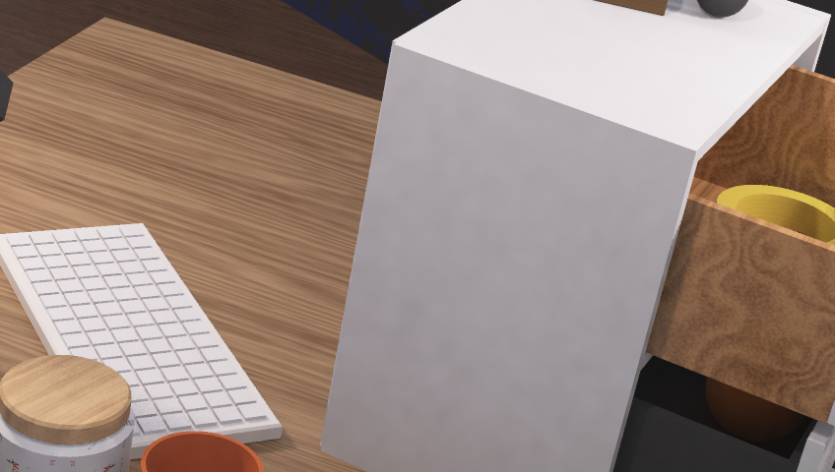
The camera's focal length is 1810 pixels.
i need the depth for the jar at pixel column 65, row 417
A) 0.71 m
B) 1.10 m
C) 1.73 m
B
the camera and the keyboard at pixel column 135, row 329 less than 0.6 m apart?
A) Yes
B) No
B
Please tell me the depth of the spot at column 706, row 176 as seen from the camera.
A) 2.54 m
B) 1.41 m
B
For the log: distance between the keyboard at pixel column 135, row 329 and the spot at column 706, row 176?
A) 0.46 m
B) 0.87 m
A
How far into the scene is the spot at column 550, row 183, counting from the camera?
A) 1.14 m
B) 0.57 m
A
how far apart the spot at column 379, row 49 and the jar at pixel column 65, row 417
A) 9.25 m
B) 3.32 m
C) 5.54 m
B
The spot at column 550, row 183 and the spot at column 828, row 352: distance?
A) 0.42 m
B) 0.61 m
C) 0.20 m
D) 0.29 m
C
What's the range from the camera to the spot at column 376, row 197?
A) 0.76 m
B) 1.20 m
B
